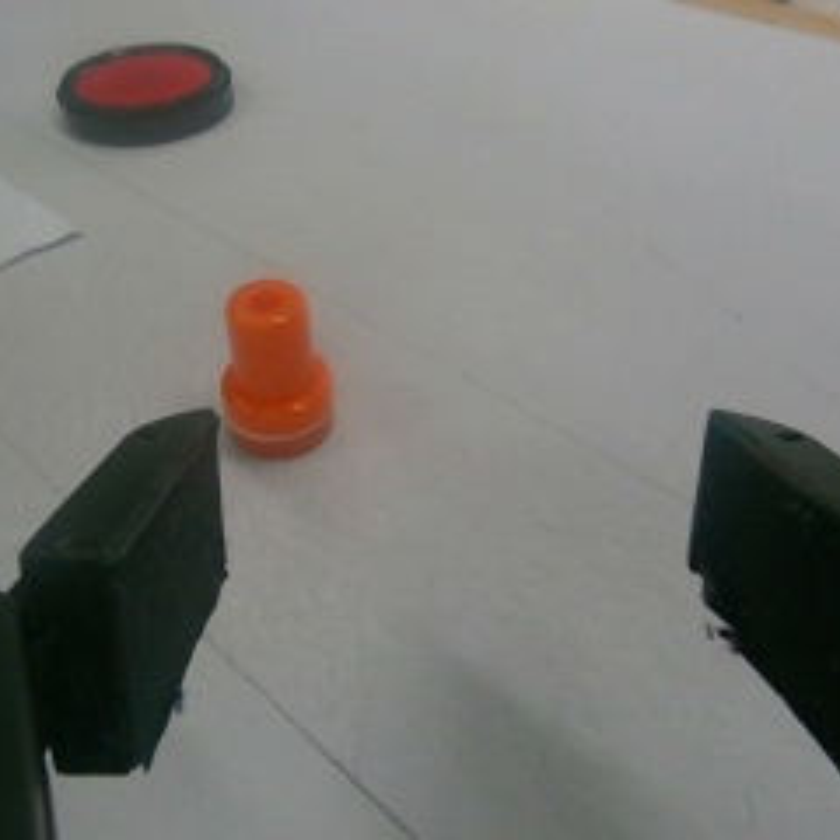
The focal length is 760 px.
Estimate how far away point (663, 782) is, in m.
0.131
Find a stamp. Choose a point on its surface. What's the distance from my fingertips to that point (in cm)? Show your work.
Where the fingertips would meet: at (450, 463), depth ≈ 11.2 cm
Stamp: at (274, 369), depth ≈ 16.9 cm
Forward = object depth - fingertip depth = 16.9 - 11.2 = 5.7 cm
Right of the fingertips ≈ -3.5 cm
Down from the fingertips ≈ -1.8 cm
Straight-line distance = sqrt(forward^2 + right^2 + down^2) = sqrt(5.7^2 + (-3.5)^2 + (-1.8)^2) = 6.9 cm
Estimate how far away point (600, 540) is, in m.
0.165
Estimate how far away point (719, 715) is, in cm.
13.9
